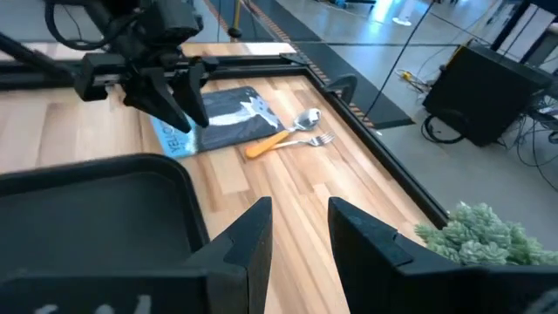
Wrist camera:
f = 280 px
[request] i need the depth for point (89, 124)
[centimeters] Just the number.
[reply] 44.9
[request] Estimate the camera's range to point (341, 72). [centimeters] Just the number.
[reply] 256.0
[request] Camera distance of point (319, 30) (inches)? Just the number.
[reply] 126.3
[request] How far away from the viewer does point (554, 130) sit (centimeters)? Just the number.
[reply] 212.5
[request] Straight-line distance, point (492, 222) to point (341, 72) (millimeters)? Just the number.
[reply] 2460
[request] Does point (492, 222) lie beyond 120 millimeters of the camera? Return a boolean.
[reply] true
